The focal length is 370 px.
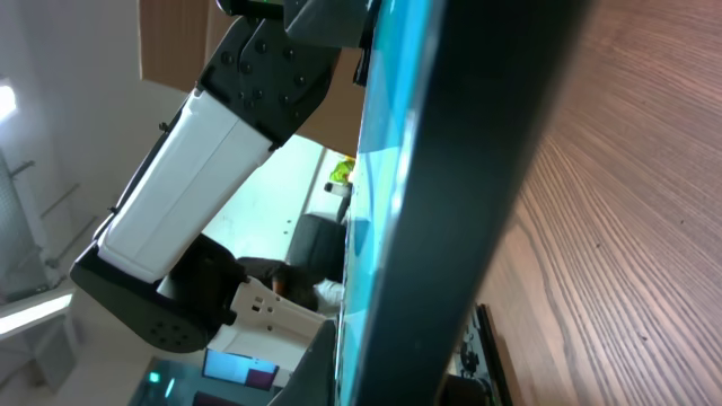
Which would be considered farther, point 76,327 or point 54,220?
point 76,327

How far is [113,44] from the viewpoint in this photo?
2.243 m

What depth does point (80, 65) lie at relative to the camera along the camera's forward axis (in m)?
2.299

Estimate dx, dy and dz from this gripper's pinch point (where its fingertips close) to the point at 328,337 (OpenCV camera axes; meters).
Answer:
(-0.006, -0.005, -0.015)

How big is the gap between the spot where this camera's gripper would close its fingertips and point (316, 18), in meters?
0.085

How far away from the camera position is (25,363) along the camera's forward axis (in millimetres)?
2921

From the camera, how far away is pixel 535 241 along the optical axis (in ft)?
1.553

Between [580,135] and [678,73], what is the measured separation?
4.52 inches

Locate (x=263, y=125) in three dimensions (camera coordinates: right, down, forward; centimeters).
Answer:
(-5.5, -4.5, 21.5)

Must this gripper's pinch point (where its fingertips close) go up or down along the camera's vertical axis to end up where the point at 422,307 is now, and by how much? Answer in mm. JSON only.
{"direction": "up", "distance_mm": 22}

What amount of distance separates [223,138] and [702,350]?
36.7 cm

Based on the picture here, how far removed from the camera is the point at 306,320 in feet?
1.177

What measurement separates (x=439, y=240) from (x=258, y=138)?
0.644ft

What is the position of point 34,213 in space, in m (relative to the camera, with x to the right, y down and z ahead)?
(-2.402, 0.087, 2.693)

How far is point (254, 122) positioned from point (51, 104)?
3.004 m

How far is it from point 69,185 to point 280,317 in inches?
124.39

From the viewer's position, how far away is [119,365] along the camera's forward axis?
3400 millimetres

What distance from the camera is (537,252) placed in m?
0.463

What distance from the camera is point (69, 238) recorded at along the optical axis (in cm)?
294.2

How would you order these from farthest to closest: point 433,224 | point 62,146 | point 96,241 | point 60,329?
1. point 60,329
2. point 62,146
3. point 96,241
4. point 433,224

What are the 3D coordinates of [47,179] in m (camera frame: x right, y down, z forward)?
(-2.276, -0.163, 2.662)

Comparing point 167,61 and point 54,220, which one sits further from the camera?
point 54,220

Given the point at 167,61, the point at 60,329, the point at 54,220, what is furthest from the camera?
the point at 60,329

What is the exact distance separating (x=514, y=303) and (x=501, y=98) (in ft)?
1.652

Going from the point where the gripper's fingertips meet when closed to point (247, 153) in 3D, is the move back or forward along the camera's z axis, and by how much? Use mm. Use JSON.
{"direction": "forward", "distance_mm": 132}

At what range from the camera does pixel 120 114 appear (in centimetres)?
243.8

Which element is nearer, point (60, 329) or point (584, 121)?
point (584, 121)
